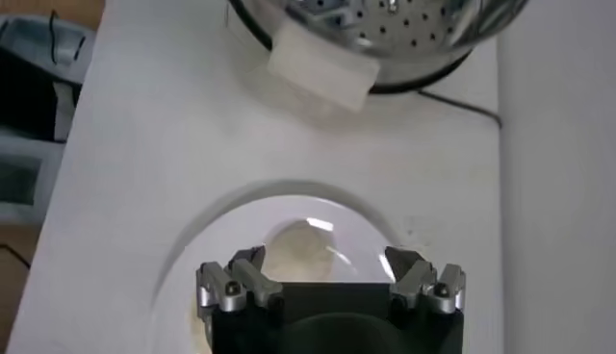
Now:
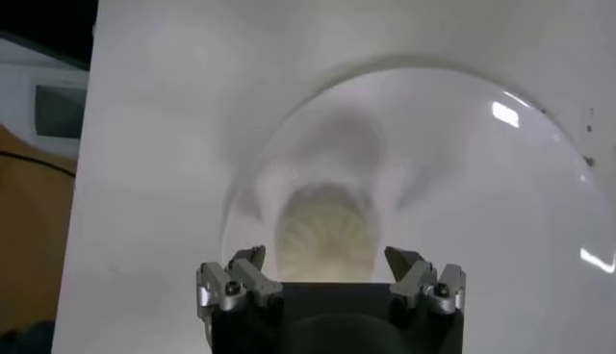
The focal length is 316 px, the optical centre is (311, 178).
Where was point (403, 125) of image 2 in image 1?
[287, 230]
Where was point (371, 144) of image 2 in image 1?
[264, 244]
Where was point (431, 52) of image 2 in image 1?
[309, 179]
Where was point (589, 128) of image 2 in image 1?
[410, 232]
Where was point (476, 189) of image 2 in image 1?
[336, 274]
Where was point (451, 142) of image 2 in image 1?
[319, 242]
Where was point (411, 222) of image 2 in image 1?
hidden
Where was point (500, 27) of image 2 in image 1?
[354, 164]
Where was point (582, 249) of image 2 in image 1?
hidden
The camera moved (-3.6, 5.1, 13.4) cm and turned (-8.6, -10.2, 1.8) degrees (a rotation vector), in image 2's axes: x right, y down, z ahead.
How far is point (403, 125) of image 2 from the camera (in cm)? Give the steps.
Same point in image 1: (287, 230)
Lens distortion: small
Corrected for the turn = (287, 230) rotated by (8.6, 10.2, -1.8) degrees = (344, 182)
Disparity in x = 344 − 403 = -59 px
Pixels from centre = 344 − 311 = 33 px
Depth = (focal length × move right − pixels from centre × move ahead) ÷ disparity = (316 × (-3.6) − 33 × 13.4) ÷ (-59) = (-1137.6 − 442.2) ÷ (-59) = -1579.8 ÷ (-59) = 26.8 cm
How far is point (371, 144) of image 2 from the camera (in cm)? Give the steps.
Same point in image 1: (264, 244)
Lens distortion: small
Corrected for the turn = (264, 244) rotated by (8.6, 10.2, -1.8) degrees = (322, 196)
Disparity in y = 196 − 144 = 52 px
Pixels from centre = 196 − 178 = 18 px
Depth = (focal length × move down − pixels from centre × move ahead) ÷ disparity = (316 × 5.1 − 18 × 13.4) ÷ 52 = (1611.6 − 241.2) ÷ 52 = 1370.4 ÷ 52 = 26.4 cm
